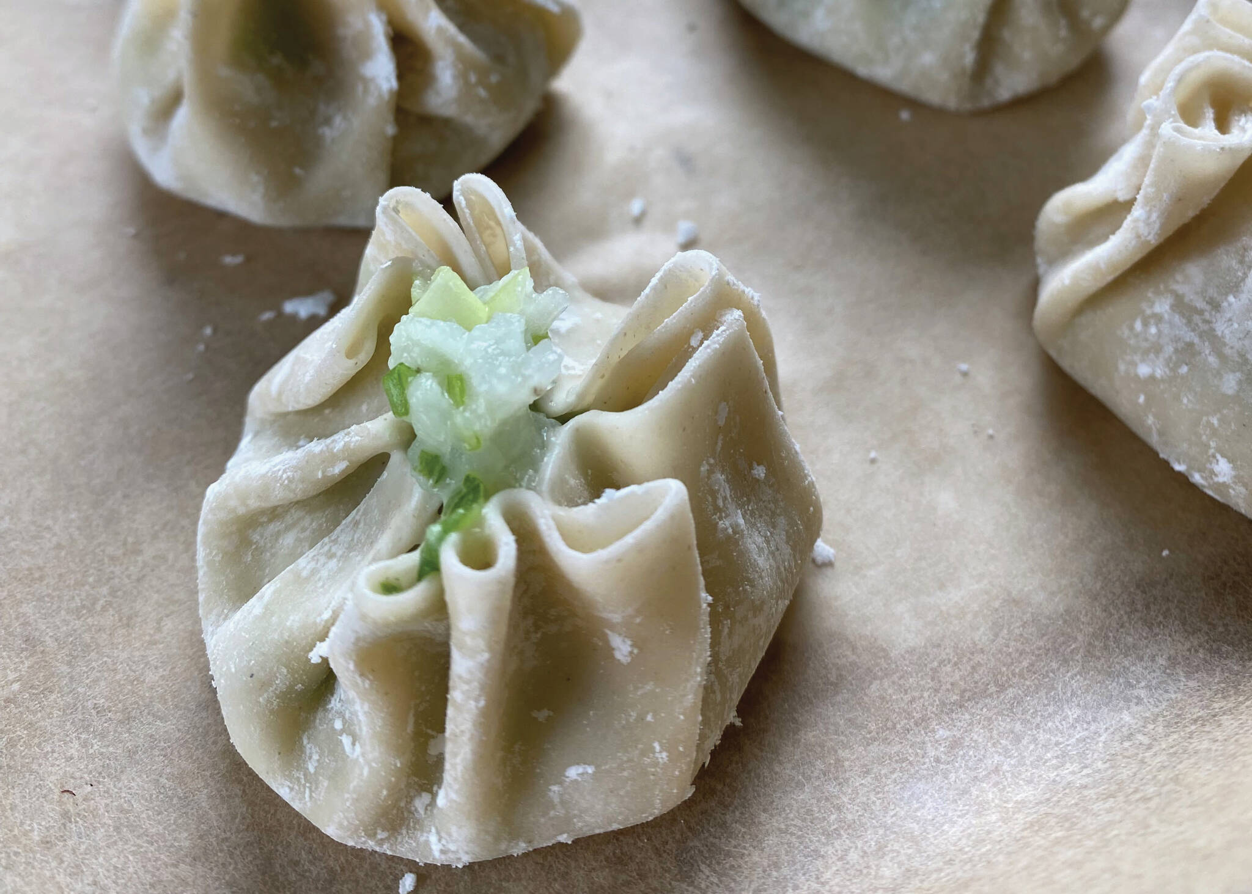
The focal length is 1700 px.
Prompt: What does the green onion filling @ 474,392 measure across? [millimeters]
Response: ~14 millimeters

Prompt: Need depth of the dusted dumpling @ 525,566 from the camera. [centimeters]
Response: ~12.9 centimeters

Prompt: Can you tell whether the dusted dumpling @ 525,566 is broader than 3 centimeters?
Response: yes

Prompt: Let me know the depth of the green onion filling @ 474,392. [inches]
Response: ~5.0 inches

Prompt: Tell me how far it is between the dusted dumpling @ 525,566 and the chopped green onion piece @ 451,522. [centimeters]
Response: ~0.7 centimeters

